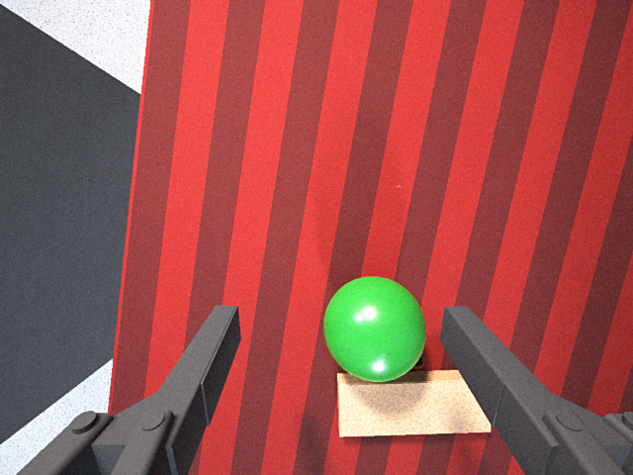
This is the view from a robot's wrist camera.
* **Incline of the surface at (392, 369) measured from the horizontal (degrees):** 27
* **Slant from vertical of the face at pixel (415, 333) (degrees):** 51
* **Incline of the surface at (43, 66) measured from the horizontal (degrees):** 90
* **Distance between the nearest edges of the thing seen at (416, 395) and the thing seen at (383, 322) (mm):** 19
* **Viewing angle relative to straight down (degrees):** 6
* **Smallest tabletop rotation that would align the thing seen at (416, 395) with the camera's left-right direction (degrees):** 1
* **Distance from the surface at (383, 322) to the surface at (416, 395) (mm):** 84
